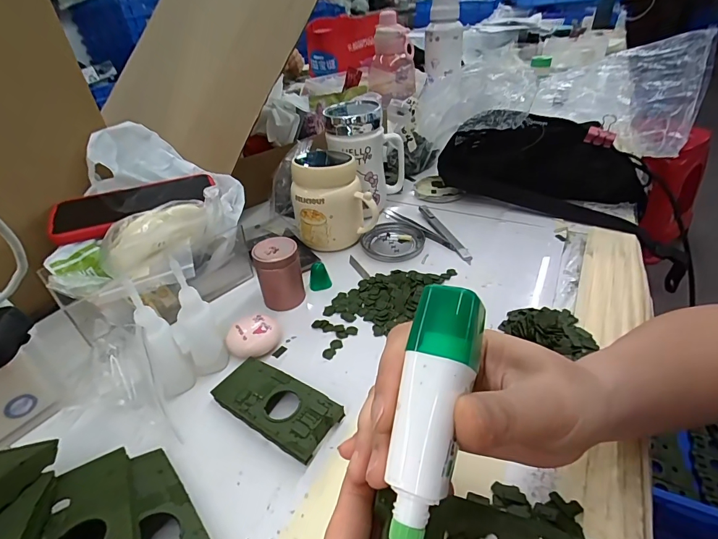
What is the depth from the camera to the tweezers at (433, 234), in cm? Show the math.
Edges: (387, 209), (472, 258)
True span across the view: about 13.0 cm
Apparent span = sqrt((472 - 387)^2 + (258 - 209)^2) = 98 px
Focal length: about 390 px
Depth = focal length * true span / apparent span = 390 * 13.0 / 98 = 51.7 cm
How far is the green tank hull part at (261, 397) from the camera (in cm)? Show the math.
Edges: (232, 372), (324, 437)
True span across the view: about 8.9 cm
Apparent span = sqrt((324 - 232)^2 + (437 - 372)^2) = 113 px
Depth = focal length * true span / apparent span = 390 * 8.9 / 113 = 30.7 cm
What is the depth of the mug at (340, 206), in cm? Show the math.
Edges: (334, 151), (334, 252)
True span across the view: about 12.6 cm
Apparent span = 252 - 151 = 101 px
Depth = focal length * true span / apparent span = 390 * 12.6 / 101 = 48.7 cm
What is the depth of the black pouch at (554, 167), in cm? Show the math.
Edges: (438, 159), (645, 184)
True span across the view: about 28.1 cm
Apparent span = sqrt((645 - 438)^2 + (184 - 159)^2) = 209 px
Depth = focal length * true span / apparent span = 390 * 28.1 / 209 = 52.4 cm
